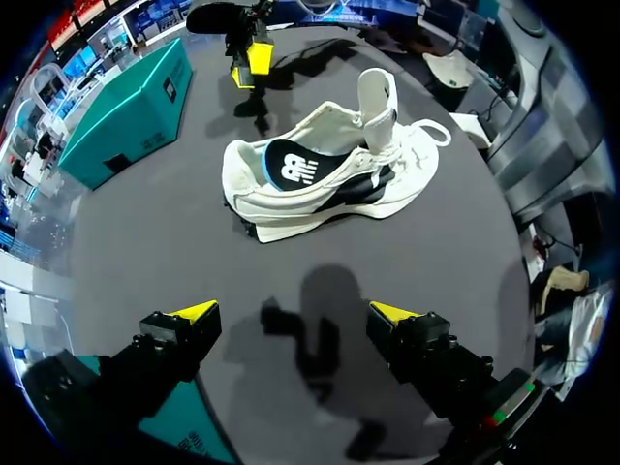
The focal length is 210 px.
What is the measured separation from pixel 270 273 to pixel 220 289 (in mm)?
68

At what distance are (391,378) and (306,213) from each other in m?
0.231

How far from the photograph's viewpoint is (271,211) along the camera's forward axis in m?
0.195

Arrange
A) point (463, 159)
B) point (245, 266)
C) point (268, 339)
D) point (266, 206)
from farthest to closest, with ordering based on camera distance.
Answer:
point (463, 159)
point (245, 266)
point (268, 339)
point (266, 206)

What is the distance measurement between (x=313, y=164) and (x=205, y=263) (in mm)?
182

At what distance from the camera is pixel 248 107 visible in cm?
33.8

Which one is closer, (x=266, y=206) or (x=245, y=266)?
(x=266, y=206)

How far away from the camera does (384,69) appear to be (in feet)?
1.287

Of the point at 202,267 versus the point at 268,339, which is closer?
the point at 268,339

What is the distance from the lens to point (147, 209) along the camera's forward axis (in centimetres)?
27.5

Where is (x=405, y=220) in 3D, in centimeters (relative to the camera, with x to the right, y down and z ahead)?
(13.9, -1.5, 25.6)

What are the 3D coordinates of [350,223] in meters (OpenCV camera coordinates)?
(0.060, -0.010, 0.257)

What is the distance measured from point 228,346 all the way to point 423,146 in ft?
1.174

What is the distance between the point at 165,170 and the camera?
0.981ft

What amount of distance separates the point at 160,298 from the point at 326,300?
23.2cm

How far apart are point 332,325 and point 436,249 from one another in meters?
0.174

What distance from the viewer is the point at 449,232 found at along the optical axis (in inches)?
9.72

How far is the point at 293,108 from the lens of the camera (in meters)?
0.330

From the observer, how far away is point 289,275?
0.783 ft

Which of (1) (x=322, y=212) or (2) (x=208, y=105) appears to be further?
(2) (x=208, y=105)

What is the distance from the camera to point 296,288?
9.20 inches

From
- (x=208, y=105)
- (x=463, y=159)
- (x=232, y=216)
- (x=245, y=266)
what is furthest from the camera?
(x=208, y=105)

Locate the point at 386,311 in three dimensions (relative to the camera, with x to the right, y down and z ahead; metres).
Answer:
(0.044, 0.043, 0.097)
